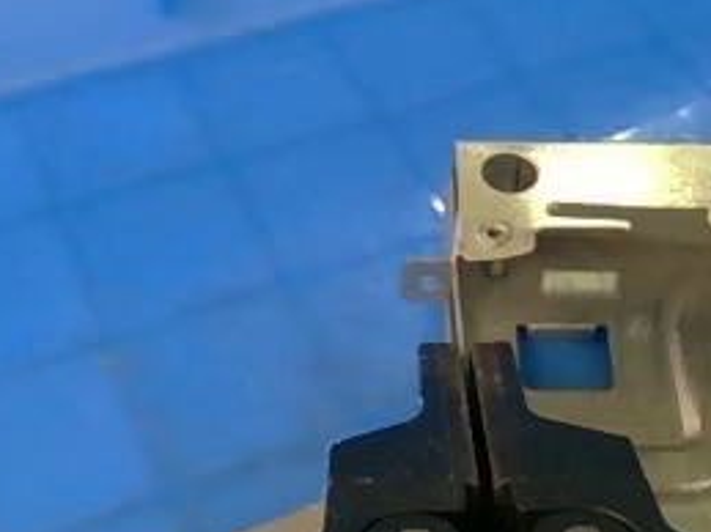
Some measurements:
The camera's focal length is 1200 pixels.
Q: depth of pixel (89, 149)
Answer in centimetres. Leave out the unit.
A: 29.5
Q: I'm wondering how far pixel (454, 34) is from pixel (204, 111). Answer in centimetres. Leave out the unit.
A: 7.2
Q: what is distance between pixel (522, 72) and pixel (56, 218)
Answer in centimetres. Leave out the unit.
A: 12.5
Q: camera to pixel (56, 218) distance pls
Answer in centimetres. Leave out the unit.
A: 28.0
